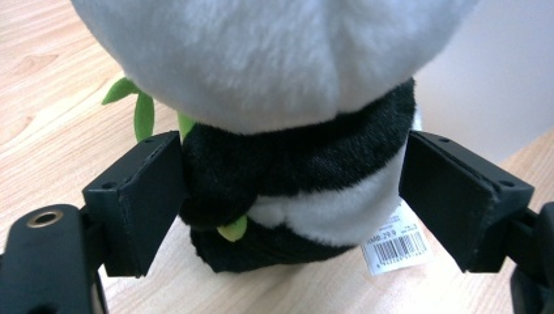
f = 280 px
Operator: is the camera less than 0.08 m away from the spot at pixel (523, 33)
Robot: No
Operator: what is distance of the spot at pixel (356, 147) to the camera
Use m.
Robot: Approximately 0.099 m
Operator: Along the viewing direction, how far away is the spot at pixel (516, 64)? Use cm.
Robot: Approximately 13.8 cm
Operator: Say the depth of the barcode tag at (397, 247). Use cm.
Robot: Approximately 17.3 cm
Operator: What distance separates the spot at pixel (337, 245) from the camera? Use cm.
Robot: Approximately 11.8 cm
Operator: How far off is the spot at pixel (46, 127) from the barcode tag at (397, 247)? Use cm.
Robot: Approximately 27.4 cm
